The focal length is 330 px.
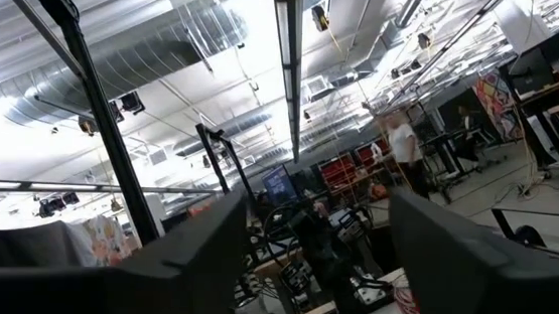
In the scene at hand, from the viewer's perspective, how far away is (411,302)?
450 millimetres

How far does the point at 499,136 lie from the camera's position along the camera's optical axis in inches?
126.78

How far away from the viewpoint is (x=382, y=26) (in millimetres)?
3312

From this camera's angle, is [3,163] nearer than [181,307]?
No

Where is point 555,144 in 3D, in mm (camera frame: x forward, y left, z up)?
(2606, -2295, 104)

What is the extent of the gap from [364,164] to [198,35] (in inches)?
106.84

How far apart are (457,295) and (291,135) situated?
4292mm

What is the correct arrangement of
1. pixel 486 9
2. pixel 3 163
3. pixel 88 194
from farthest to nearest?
pixel 88 194, pixel 486 9, pixel 3 163

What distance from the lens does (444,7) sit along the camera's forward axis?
3.095m

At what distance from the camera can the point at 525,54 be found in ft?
7.487

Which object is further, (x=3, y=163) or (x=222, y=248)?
(x=3, y=163)

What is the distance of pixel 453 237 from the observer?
0.072 metres

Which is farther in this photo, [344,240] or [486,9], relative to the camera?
[486,9]

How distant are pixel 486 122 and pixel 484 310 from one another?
3965mm

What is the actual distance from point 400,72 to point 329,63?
100.6 centimetres

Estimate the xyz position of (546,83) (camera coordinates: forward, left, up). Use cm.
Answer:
(213.7, -182.5, 50.6)

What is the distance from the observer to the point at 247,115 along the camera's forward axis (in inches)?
165.76

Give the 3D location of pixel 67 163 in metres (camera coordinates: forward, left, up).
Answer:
(3.354, 2.133, -0.065)

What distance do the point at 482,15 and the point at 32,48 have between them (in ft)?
12.793

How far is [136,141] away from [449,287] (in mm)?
4122

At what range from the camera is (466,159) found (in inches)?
140.86

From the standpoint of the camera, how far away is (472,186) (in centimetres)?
344.6

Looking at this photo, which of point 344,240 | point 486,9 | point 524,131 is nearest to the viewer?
point 344,240
